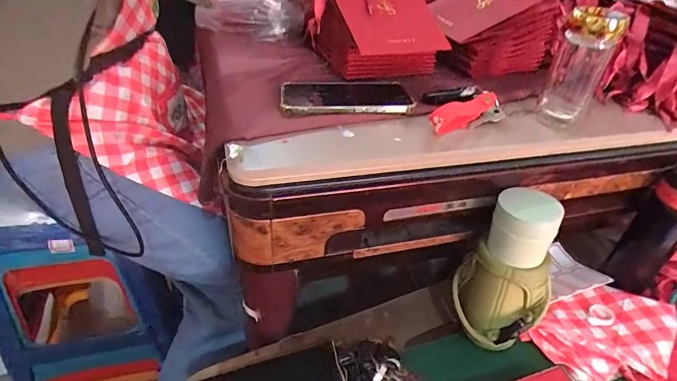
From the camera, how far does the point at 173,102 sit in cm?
65.6

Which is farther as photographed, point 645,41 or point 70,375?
point 70,375

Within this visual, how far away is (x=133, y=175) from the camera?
59.8cm

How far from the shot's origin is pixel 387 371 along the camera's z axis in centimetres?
49.2

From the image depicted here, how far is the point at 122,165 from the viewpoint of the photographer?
0.585 m

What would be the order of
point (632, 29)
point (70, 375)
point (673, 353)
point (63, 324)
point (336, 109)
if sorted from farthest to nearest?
1. point (63, 324)
2. point (70, 375)
3. point (632, 29)
4. point (673, 353)
5. point (336, 109)

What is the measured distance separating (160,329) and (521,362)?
26.73 inches

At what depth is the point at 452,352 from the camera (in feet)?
1.775

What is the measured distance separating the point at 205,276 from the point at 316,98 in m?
0.346

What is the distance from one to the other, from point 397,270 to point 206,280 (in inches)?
12.61

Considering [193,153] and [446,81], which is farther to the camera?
[193,153]

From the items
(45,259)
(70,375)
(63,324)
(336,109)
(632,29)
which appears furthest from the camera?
(63,324)

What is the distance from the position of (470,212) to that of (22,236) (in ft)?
2.225

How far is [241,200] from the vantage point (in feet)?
1.308

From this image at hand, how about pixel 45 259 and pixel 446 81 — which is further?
pixel 45 259

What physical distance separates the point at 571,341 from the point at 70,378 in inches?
35.63

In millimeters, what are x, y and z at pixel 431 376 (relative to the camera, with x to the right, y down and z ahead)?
(118, 235, 515)

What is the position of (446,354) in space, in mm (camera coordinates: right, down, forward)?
(143, 217, 539)

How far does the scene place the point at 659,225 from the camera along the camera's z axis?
55.9 cm

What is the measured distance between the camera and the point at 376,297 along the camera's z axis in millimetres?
596

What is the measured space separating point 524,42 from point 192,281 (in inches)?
25.06

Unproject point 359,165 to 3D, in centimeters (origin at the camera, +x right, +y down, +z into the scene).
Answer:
(2.2, -2.6, 41.9)

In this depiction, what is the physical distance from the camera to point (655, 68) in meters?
0.571
